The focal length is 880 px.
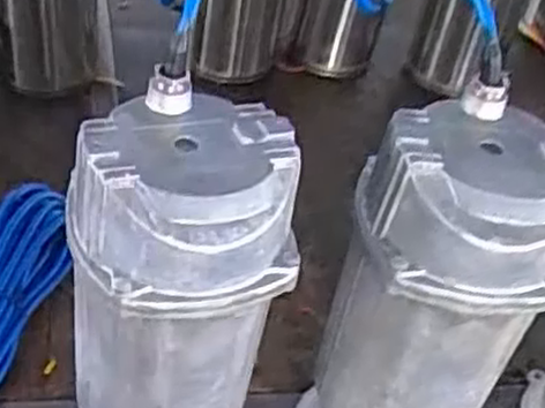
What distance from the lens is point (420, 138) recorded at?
1.718 ft

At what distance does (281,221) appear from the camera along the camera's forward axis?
49.5 cm

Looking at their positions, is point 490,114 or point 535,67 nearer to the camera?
point 490,114

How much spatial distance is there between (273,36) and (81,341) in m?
0.66

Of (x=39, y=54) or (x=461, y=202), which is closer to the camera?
(x=461, y=202)

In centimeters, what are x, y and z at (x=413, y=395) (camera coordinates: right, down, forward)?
(9.3, 12.7, 58.7)

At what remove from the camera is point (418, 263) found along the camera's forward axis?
52.4 centimetres

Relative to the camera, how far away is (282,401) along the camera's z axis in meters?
0.74

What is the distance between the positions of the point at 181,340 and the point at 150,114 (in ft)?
0.43

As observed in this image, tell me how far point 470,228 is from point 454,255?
0.060 feet

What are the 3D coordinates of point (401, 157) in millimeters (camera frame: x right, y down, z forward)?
(72, -26, 518)

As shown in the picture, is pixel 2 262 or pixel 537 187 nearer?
pixel 537 187

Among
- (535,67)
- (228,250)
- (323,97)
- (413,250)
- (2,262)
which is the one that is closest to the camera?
(228,250)

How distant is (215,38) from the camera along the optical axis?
1.09 metres

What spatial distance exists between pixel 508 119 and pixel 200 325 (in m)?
0.23

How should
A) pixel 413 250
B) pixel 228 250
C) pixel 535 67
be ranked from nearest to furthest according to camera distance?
pixel 228 250 < pixel 413 250 < pixel 535 67

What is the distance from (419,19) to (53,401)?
2.260ft

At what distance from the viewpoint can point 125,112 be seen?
1.665 feet

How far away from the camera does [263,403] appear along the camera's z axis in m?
0.74

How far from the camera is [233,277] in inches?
19.02

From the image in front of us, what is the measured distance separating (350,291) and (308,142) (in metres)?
0.64

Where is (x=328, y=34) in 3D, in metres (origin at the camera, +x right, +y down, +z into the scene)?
(0.068, -0.211, 1.143)

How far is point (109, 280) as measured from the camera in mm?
484
